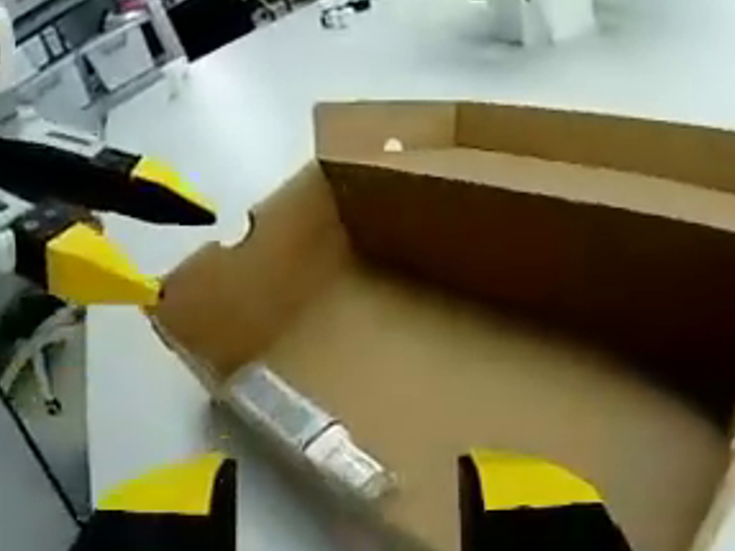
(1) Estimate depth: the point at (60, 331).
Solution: 78.7 in from the camera.
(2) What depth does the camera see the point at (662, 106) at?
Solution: Estimated at 16.7 in.
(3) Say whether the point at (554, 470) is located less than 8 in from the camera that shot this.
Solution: yes
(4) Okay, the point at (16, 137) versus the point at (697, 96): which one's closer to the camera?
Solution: The point at (16, 137), I think.
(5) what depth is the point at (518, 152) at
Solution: 15.9 in or so.
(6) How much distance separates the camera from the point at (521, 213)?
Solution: About 10.2 in from the camera.
